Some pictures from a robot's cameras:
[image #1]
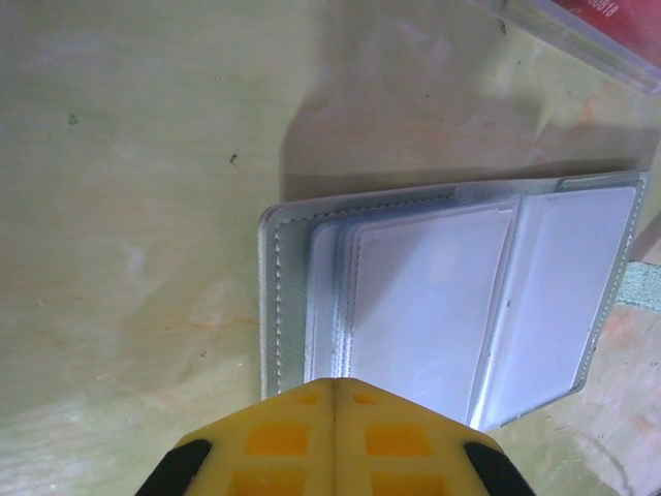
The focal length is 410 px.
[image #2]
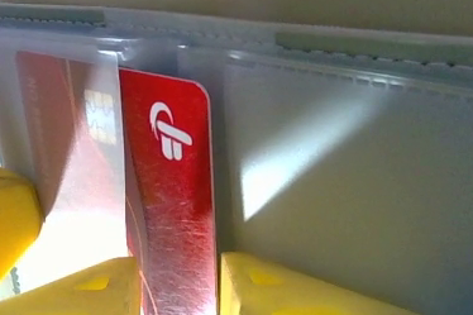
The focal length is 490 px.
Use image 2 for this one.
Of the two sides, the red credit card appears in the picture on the left.
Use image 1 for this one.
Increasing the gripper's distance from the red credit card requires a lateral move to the left.
